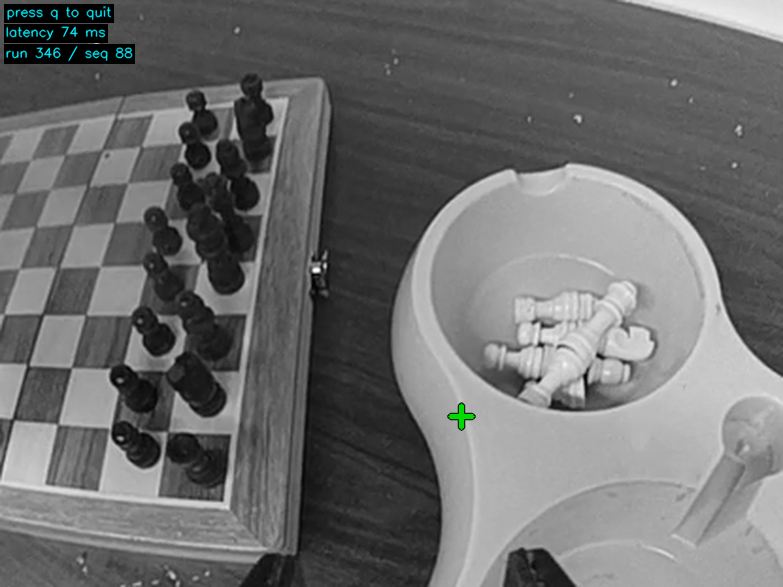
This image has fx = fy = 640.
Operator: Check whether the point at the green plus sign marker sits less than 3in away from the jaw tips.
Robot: nope
